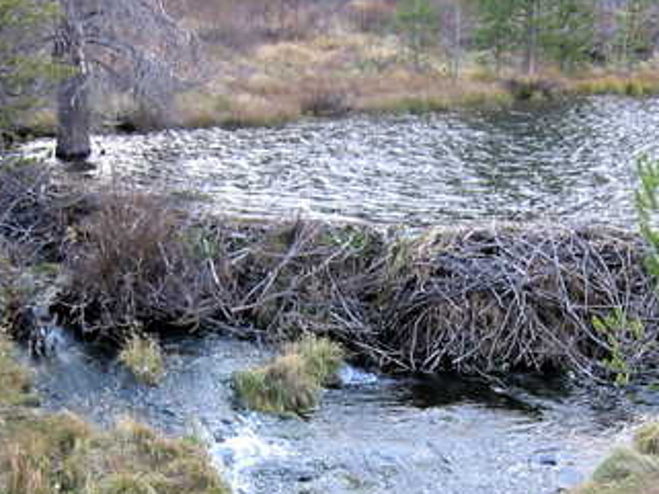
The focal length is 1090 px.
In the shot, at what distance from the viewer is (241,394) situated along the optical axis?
38.9 feet

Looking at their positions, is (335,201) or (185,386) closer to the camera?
(185,386)

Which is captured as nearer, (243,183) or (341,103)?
(243,183)

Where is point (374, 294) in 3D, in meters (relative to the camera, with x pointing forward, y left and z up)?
(14.27, -0.59, -0.62)

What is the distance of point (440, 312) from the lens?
529 inches

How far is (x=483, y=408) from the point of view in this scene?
39.1 ft

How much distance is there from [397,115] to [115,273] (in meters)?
19.5

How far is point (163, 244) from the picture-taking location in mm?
14342

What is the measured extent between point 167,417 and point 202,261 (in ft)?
11.7

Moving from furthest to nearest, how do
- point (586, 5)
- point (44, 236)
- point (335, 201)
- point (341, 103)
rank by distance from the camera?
point (586, 5) → point (341, 103) → point (335, 201) → point (44, 236)

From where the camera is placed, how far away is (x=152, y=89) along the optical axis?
64.8ft

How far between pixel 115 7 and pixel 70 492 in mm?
12641

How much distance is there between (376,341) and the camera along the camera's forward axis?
44.8ft

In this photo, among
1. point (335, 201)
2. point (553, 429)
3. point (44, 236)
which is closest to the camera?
point (553, 429)

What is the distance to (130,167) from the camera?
2205 cm

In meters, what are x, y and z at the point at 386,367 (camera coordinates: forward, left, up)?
(13.19, -0.70, -1.47)

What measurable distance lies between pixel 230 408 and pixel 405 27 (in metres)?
30.3

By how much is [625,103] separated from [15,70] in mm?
29421

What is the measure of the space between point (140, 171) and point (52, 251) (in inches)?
238

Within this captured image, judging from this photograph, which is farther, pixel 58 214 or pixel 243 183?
pixel 243 183

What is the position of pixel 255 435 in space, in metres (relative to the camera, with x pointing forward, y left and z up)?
(10.96, 0.74, -1.90)

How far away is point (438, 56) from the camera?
42.0m

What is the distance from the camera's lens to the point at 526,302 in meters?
13.4
